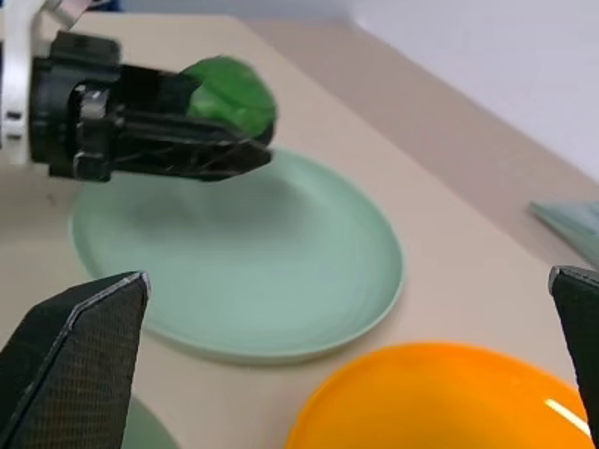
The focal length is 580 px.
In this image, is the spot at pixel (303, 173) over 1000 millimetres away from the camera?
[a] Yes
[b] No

[b] No

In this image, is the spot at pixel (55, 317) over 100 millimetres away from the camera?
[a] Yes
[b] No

[b] No

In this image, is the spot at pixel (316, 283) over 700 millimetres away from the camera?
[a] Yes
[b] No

[b] No

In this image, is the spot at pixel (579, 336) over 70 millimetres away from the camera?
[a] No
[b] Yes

[b] Yes

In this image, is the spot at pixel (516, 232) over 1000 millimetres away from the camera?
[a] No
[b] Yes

[a] No

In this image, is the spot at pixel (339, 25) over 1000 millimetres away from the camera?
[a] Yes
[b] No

[b] No

